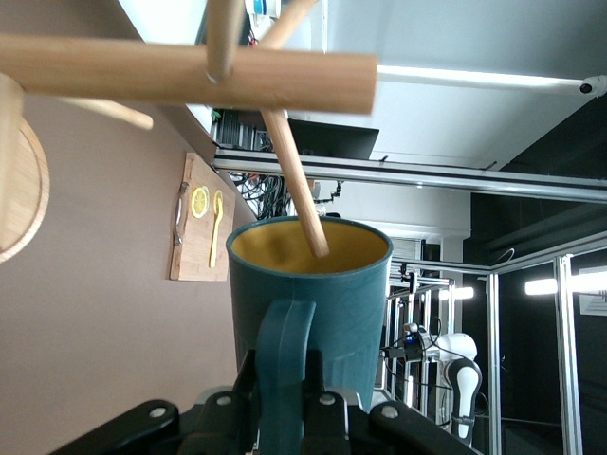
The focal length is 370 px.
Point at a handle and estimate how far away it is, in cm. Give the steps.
Position in the image: (283, 336)
Edges: (257, 375), (303, 379)
Size in pixels = sqrt((303 - 257)^2 + (379 - 375)^2) = 46 px
Real size ≈ 1.6 cm
Distance = focal length * real size / size in pixels = 370 * 1.6 / 46 = 12.9 cm
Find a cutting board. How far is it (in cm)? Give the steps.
Position in the image: (191, 265)
Edges: (197, 280), (209, 167)
Size in pixels = sqrt((209 - 197)^2 + (280 - 167)^2) = 114 px
Real size ≈ 23.6 cm
Distance = focal length * real size / size in pixels = 370 * 23.6 / 114 = 76.6 cm
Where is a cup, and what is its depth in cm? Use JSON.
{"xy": [298, 302], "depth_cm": 14.3}
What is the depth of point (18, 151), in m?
0.31
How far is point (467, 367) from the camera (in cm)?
113.7
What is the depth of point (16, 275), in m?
0.33
